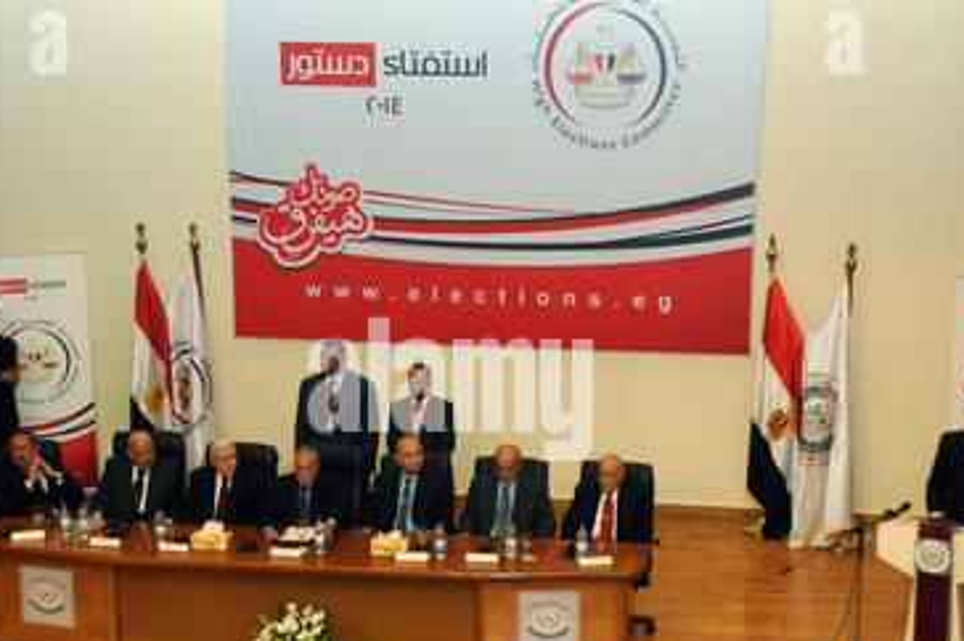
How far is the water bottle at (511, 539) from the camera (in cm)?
697.3
